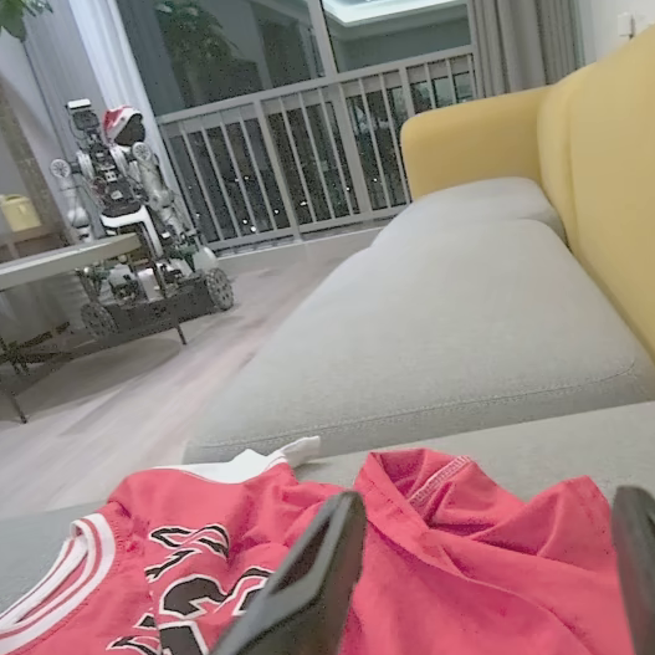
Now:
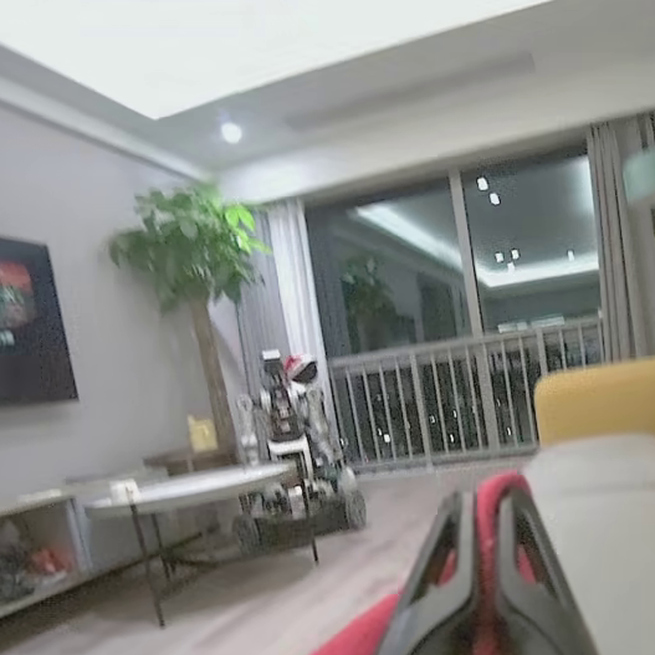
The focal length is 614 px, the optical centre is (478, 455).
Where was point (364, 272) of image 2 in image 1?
[183, 0]
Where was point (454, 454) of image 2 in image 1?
[322, 222]
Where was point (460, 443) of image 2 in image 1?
[328, 208]
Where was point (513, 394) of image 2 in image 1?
[382, 152]
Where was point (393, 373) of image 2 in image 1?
[237, 127]
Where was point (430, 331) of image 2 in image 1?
[278, 79]
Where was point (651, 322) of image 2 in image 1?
[526, 51]
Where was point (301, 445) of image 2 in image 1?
[140, 216]
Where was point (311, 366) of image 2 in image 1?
[135, 120]
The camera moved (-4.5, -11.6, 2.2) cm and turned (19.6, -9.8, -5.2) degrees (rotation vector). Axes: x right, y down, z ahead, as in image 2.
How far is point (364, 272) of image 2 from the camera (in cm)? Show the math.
Match in image 1: (183, 0)
Lens distortion: too large to triangulate
Depth by eye ≈ 443.8 cm
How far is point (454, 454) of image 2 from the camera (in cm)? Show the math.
Match in image 1: (322, 222)
Lens distortion: small
With the camera's turn undone = (322, 222) rotated by (-19.6, 9.8, 5.2) degrees = (448, 438)
Shift in y = 438 − 454 = -16 px
Pixels from centre = 438 − 455 = -17 px
Depth = (focal length × move down − pixels from centre × move ahead) / shift = (614 × (-11.6) − (-17) × 2.2) / (-16) = (-7122.4 − (-37.4)) / (-16) = -7085 / (-16) = 442.8 cm
